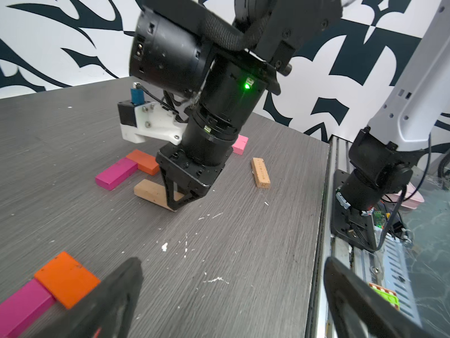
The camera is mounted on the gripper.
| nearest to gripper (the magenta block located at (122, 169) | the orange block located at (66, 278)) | The orange block |
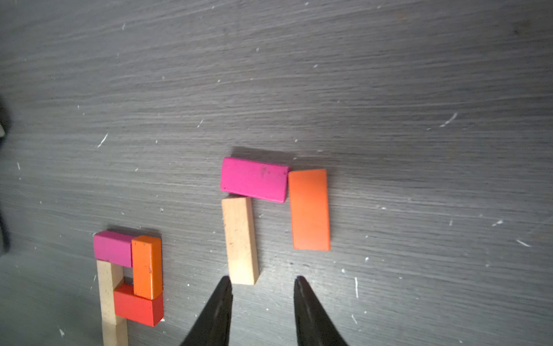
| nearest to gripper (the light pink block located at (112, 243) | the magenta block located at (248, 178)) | The magenta block |
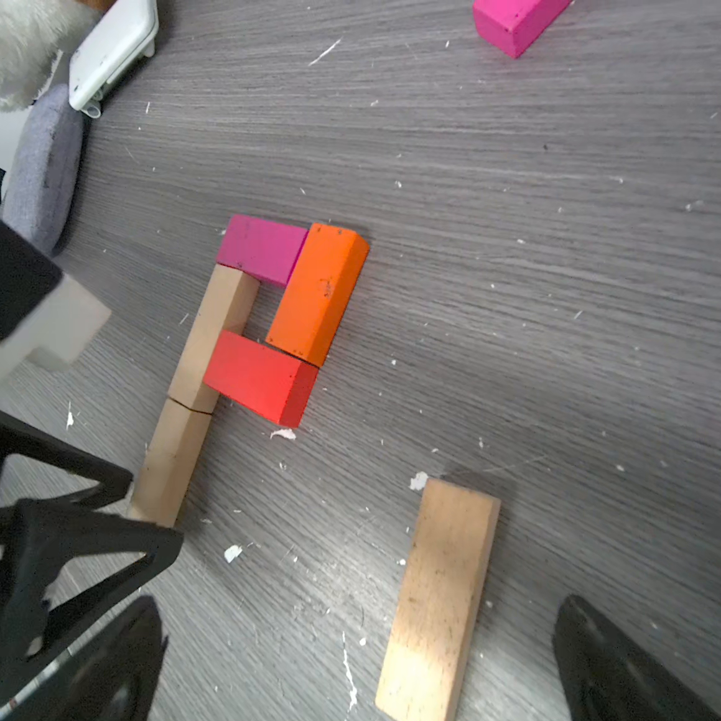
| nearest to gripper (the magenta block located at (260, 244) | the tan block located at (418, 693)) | The tan block |
